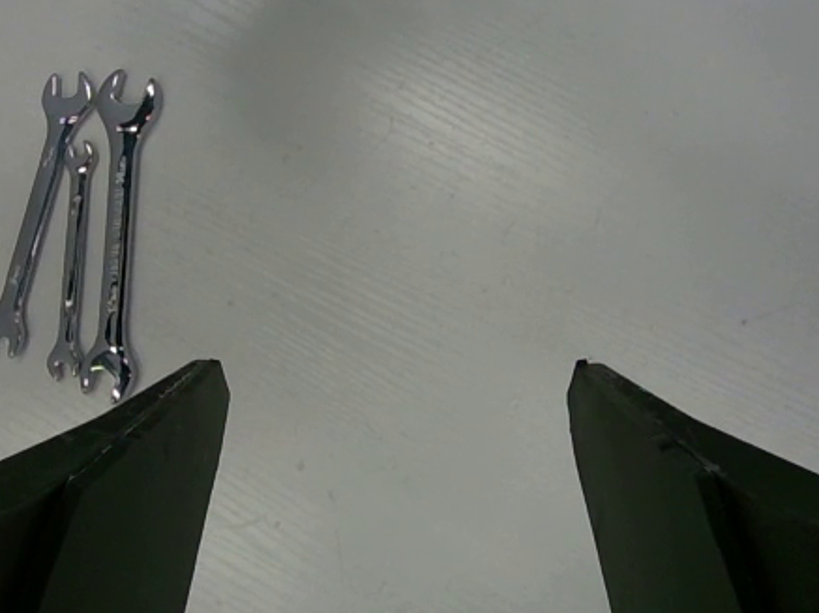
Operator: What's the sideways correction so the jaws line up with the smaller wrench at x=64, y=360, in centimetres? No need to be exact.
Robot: 15cm to the left.
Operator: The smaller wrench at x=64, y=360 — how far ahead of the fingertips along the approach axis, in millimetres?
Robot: About 104mm.
